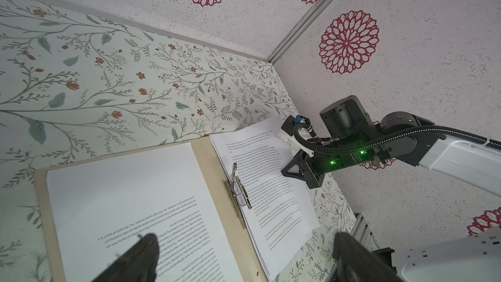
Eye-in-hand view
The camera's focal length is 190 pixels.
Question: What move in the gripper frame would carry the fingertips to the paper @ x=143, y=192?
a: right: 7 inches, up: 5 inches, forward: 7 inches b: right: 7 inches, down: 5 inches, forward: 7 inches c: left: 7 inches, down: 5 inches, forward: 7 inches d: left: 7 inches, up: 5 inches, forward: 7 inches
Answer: c

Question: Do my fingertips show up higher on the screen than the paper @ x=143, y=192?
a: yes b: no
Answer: b

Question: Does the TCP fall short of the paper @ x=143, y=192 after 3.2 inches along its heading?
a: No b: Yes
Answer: b

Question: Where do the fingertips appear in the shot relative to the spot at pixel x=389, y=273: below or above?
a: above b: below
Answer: a

